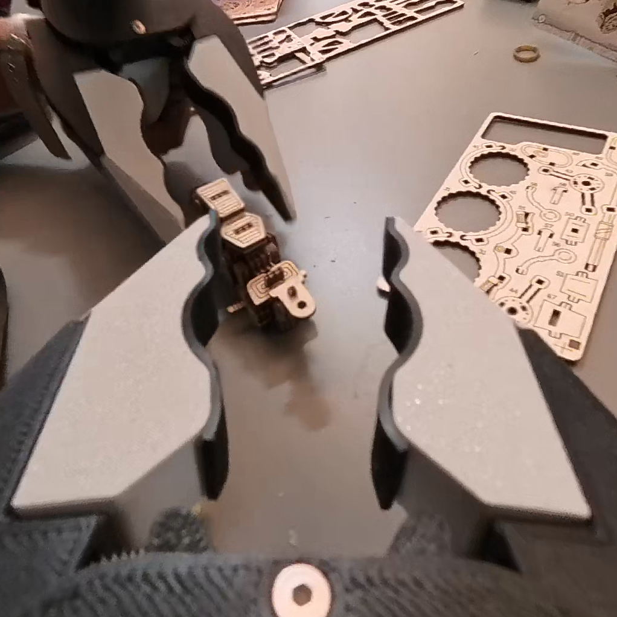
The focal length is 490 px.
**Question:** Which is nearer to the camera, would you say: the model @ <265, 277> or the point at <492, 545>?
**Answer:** point at <492, 545>

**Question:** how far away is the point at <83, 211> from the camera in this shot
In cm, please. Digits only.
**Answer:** 31.1

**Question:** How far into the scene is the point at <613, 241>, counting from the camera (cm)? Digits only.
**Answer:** 23.0

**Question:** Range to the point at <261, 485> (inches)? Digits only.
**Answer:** 7.4

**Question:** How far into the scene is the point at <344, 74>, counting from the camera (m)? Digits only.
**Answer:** 0.373

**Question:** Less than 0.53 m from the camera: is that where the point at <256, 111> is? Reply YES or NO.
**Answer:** YES.

